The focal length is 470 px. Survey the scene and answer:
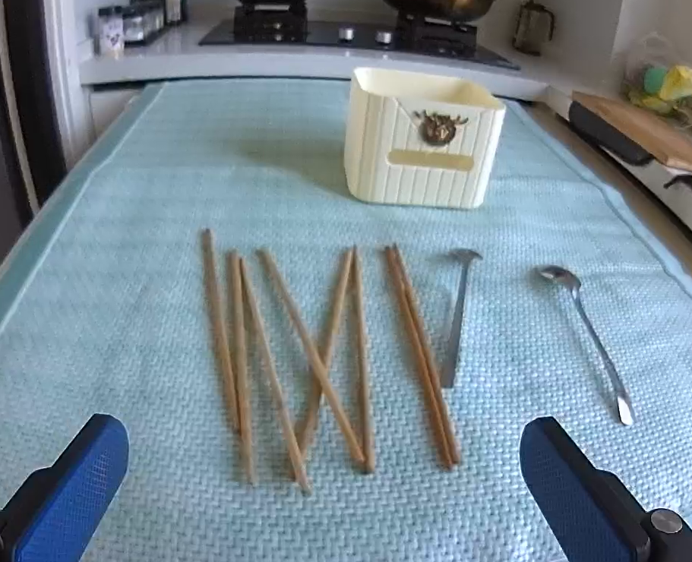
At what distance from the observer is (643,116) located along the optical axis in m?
0.79

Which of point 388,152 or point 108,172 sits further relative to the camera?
point 108,172

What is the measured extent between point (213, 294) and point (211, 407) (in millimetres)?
113

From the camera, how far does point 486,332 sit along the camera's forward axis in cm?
37.6

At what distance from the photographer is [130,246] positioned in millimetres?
421

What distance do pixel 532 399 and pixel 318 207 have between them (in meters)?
0.30

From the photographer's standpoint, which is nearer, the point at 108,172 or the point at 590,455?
the point at 590,455

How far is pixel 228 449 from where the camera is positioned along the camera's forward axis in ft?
0.88

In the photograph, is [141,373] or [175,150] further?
[175,150]

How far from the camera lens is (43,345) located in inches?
12.10

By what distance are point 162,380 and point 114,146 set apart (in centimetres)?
44.9

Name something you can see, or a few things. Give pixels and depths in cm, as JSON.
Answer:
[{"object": "cream utensil holder", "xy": [424, 146], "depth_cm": 47.8}, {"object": "light blue mat", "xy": [143, 255], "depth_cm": 41.1}]

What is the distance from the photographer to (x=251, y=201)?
503mm

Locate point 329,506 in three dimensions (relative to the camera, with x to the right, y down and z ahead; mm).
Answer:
(-8, 128, 244)

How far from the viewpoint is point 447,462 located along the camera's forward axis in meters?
0.27

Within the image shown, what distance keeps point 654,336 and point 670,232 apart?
0.29 meters

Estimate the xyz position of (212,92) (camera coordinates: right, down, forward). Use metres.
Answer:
(-0.248, -0.356, 0.808)

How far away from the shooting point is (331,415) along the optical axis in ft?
0.97
